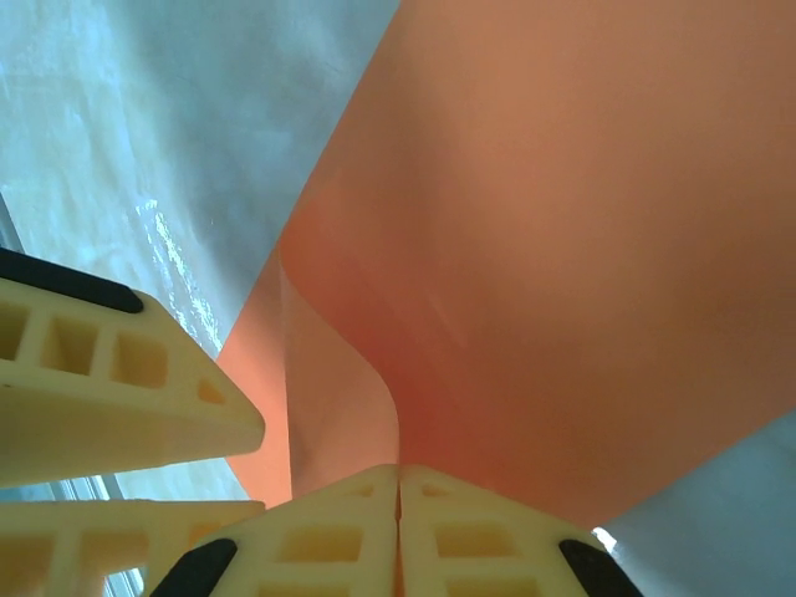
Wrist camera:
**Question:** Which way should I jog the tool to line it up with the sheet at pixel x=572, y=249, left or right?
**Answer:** right

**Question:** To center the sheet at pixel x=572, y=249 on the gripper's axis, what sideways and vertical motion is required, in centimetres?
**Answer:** right by 2.9cm; up by 4.5cm

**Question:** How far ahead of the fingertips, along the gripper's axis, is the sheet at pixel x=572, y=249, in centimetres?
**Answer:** 1.0cm

